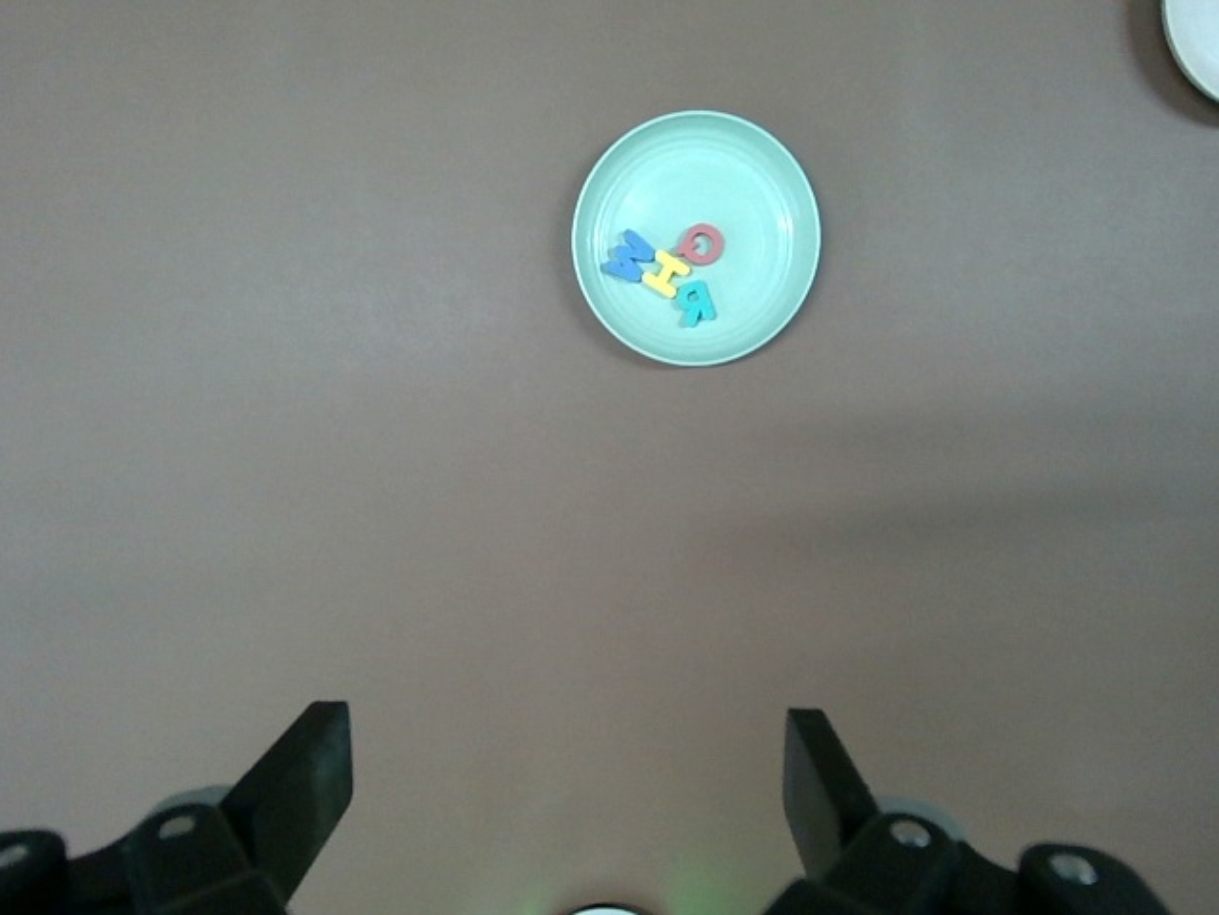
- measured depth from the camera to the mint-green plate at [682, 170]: 60.1 cm.
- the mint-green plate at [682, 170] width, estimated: 19.9 cm.
